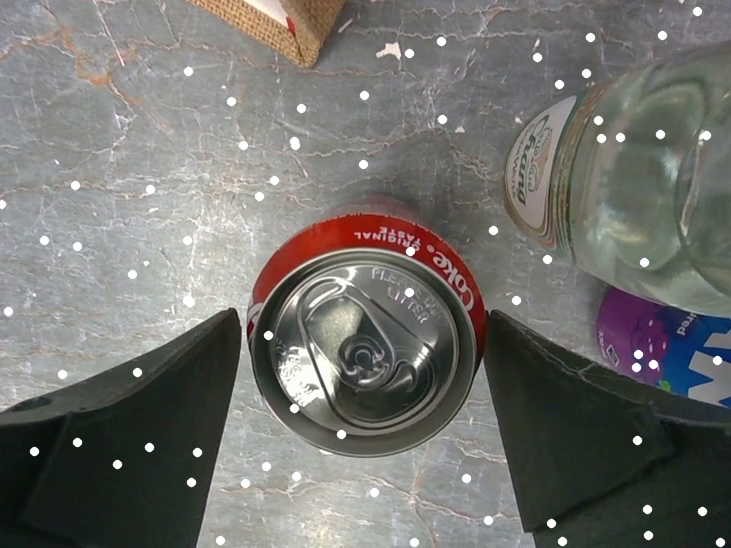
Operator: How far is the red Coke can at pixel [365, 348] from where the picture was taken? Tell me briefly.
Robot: That's 4.5 inches.
